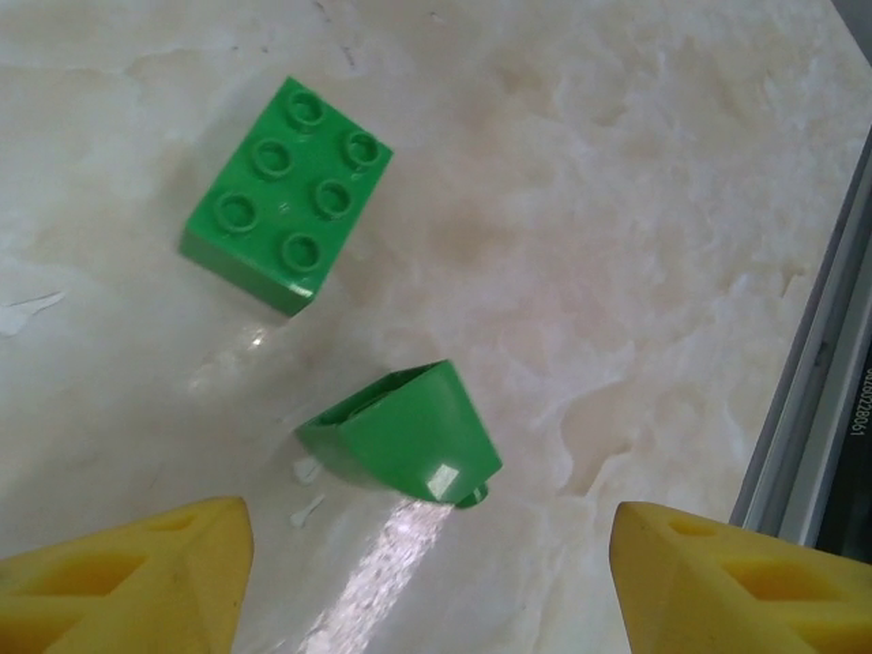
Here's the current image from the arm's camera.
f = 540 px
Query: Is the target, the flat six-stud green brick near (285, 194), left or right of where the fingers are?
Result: Left
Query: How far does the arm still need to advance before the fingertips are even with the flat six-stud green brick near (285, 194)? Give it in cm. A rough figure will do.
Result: 6 cm
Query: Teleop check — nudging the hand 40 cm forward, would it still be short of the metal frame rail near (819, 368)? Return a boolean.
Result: False
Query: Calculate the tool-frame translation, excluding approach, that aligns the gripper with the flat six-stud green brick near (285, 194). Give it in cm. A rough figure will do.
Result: 3 cm left, then 5 cm up
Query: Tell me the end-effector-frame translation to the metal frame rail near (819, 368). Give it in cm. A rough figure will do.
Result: 19 cm right, then 6 cm down, then 16 cm forward
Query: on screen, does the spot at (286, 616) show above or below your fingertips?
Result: Below
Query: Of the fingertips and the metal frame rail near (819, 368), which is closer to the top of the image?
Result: The metal frame rail near (819, 368)
